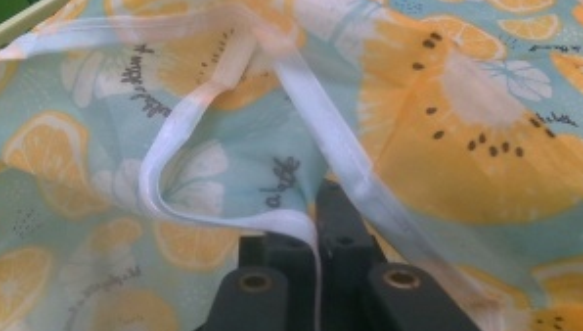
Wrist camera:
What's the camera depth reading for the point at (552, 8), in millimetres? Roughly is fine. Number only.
262
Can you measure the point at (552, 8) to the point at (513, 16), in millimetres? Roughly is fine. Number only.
25
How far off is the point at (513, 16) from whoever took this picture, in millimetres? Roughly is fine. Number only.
257
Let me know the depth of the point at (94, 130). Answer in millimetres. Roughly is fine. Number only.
132
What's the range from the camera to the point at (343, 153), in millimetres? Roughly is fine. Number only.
116
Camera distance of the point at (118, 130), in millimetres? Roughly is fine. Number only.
131
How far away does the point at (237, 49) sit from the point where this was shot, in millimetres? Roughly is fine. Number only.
136
